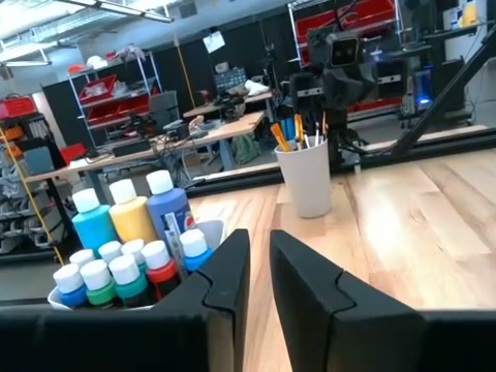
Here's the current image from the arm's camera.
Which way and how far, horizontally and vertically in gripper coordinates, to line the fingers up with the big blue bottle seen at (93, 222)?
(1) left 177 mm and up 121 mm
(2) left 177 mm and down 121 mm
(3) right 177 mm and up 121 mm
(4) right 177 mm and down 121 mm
2
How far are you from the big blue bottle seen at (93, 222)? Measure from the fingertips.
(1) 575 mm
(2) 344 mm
2
